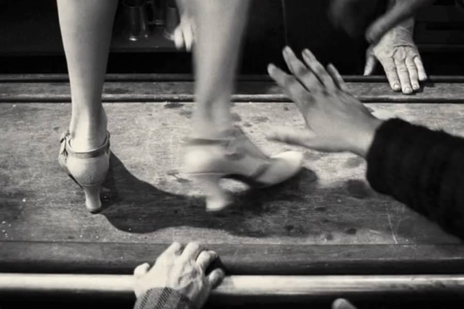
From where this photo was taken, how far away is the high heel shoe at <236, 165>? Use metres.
Looks like 1.62 m.
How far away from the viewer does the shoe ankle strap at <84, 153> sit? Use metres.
1.59 m or so.
